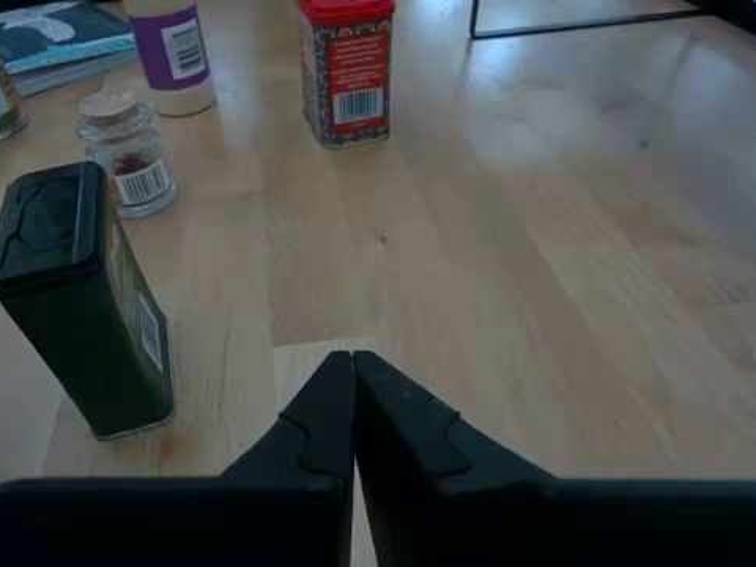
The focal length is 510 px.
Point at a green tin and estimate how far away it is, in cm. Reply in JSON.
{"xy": [88, 300], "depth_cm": 14.6}
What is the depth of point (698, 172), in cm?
27.7
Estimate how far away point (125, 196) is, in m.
0.28
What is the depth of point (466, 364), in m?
0.20
